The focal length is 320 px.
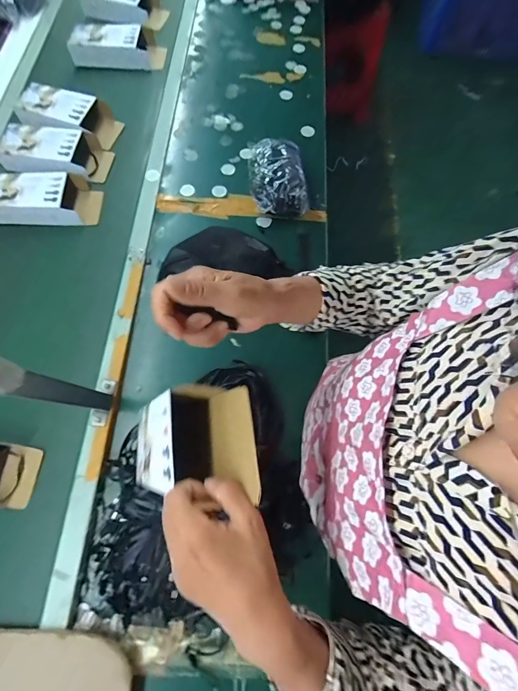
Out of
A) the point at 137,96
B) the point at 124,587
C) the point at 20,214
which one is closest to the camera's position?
the point at 124,587

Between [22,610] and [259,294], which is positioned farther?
[22,610]

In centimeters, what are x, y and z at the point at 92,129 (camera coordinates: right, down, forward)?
(-42.6, -55.8, 73.9)

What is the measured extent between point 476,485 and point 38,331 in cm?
71.1

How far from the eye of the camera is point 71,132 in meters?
0.681

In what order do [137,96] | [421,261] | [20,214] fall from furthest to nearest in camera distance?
1. [137,96]
2. [20,214]
3. [421,261]

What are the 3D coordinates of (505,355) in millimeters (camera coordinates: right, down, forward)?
(144, 4, 198)

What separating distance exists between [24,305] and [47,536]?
0.560m

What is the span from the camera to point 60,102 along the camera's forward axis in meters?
0.698

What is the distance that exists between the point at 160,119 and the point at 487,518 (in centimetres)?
100.0

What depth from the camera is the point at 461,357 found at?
0.254 metres

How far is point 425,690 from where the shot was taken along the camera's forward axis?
27.4 centimetres

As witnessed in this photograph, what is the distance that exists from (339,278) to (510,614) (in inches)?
10.82

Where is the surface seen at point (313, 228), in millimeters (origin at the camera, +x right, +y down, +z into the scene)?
(124, -276, 722)

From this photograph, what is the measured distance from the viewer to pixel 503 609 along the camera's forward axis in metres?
0.209

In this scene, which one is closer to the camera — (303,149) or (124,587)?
(124,587)

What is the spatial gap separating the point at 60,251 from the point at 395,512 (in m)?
0.742

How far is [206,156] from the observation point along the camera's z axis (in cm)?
74.7

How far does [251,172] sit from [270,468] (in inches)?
24.16

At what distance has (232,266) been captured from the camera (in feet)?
2.010

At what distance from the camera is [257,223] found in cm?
70.9

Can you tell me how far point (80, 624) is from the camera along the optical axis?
519 millimetres

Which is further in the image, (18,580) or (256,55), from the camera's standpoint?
(256,55)
